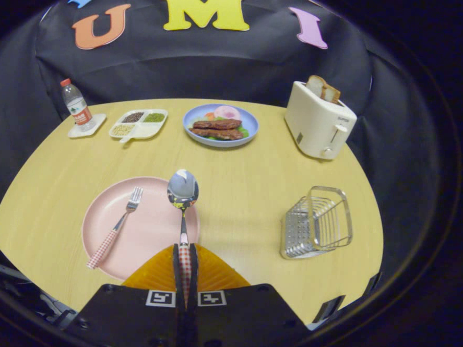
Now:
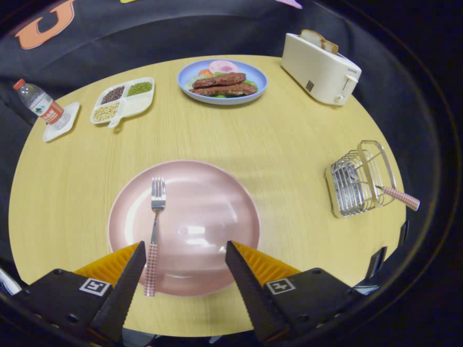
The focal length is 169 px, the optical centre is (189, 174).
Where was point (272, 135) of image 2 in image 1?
[242, 177]
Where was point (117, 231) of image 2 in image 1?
[91, 215]
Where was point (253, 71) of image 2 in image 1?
[251, 120]
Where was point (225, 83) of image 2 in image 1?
[218, 127]
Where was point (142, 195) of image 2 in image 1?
[122, 196]
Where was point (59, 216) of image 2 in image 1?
[55, 196]
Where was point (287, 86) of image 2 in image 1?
[279, 136]
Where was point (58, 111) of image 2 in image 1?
[87, 116]
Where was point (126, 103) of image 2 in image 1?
[139, 127]
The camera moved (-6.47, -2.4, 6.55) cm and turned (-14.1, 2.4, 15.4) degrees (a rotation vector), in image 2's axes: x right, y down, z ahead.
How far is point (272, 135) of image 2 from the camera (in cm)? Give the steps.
Match in image 1: (242, 177)
Lens distortion: too large to triangulate
Estimated depth ~ 27.0 cm
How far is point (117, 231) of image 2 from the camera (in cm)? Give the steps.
Match in image 1: (91, 215)
Lens distortion: too large to triangulate
Estimated depth ~ 21.0 cm
